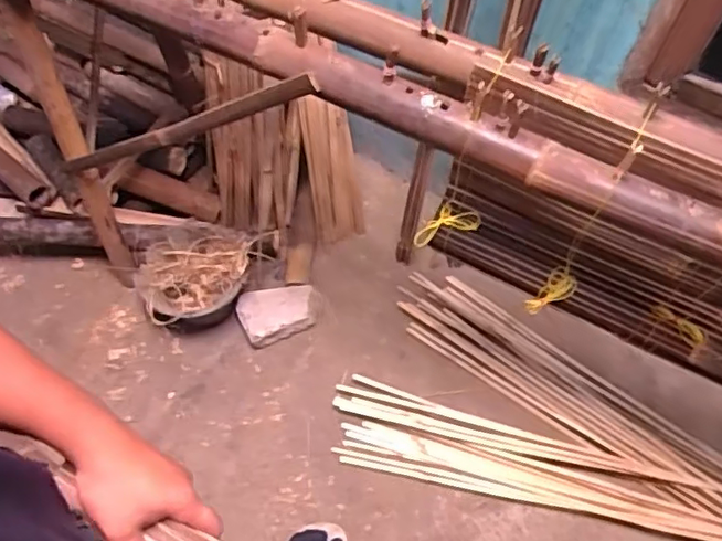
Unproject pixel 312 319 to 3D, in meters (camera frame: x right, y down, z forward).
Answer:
(-0.121, 0.124, 1.647)

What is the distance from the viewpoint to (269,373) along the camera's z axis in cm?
161.1

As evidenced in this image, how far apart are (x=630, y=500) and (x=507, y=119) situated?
1.017m

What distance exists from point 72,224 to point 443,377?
981 mm

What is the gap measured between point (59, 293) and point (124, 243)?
26.8 centimetres

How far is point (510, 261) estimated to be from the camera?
1088mm

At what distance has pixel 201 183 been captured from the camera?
182.5 cm

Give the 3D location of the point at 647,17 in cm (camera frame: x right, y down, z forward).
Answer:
(50.3, -44.5, 114.7)

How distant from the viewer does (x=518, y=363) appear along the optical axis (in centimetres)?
160.3

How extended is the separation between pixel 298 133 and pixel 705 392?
1177 millimetres

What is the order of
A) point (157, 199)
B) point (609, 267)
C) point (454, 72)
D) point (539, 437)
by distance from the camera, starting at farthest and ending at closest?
1. point (157, 199)
2. point (539, 437)
3. point (609, 267)
4. point (454, 72)

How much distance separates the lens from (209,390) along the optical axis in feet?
5.221

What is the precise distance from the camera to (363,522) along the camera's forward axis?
1.437 m

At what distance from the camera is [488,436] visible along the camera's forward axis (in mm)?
1509

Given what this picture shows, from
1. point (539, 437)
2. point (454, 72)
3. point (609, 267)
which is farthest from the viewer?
point (539, 437)

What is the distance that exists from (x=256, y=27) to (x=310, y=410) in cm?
93.3

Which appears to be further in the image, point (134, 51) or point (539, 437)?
point (134, 51)

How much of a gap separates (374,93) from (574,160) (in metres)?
0.279

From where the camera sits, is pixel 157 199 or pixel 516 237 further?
pixel 157 199

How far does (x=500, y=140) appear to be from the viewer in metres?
0.844

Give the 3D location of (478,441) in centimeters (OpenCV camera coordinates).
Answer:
(27.1, 39.3, 150.4)

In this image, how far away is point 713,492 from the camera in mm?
1441
